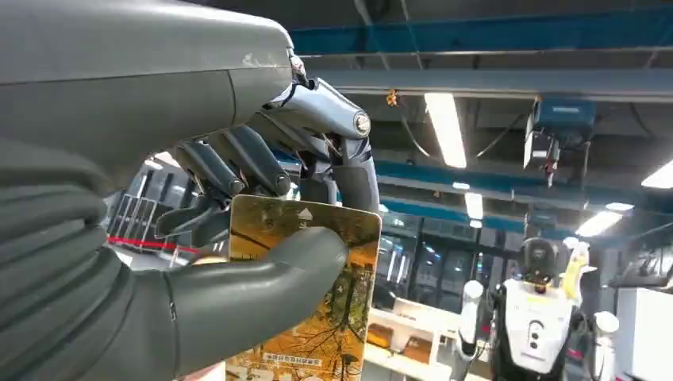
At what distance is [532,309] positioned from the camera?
164.4 centimetres

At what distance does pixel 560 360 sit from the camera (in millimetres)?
1546

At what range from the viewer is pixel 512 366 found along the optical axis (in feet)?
5.34

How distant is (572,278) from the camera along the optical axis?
1.69 metres

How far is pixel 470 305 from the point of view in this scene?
1.76 metres

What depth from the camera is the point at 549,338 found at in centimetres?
157.5

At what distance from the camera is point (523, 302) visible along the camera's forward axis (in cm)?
166.7
